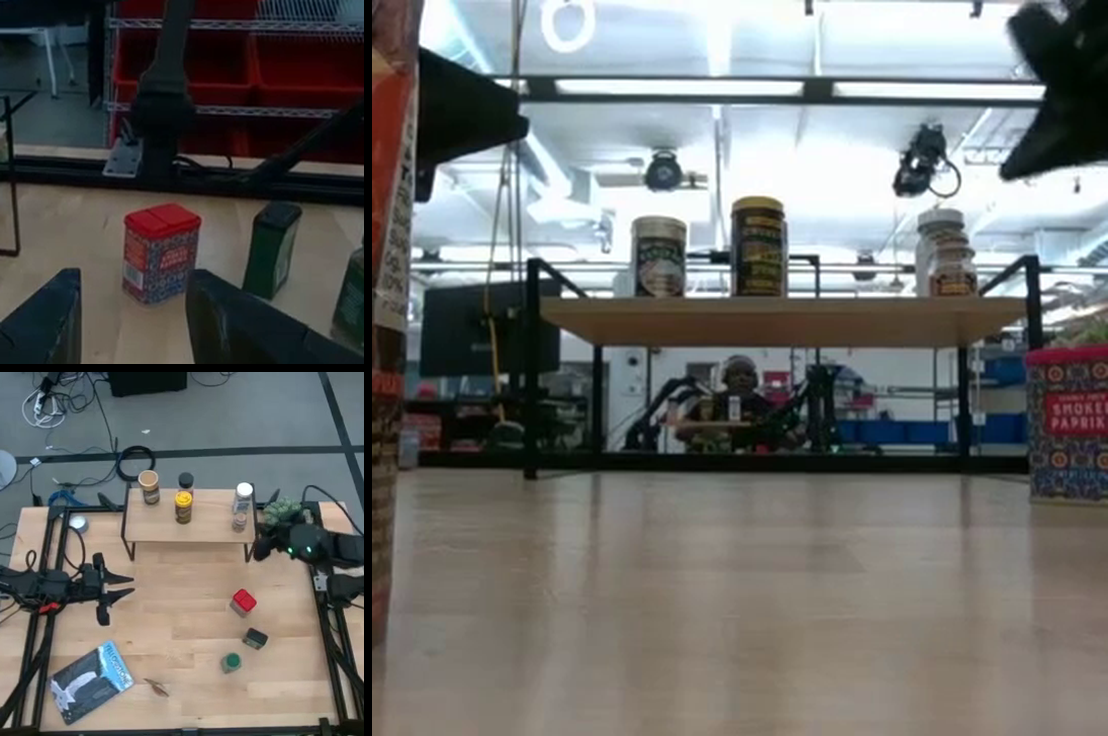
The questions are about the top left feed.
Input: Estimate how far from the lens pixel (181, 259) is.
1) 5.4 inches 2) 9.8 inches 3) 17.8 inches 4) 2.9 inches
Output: 3
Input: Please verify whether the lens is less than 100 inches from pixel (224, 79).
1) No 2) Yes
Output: 2
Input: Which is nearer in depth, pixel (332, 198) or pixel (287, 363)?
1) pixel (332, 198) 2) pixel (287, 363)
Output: 2
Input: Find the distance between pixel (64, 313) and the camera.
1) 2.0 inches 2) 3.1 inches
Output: 2
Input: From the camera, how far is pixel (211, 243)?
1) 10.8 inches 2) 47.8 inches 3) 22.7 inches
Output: 3
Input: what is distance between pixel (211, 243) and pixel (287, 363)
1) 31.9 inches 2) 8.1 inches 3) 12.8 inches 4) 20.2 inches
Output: 4
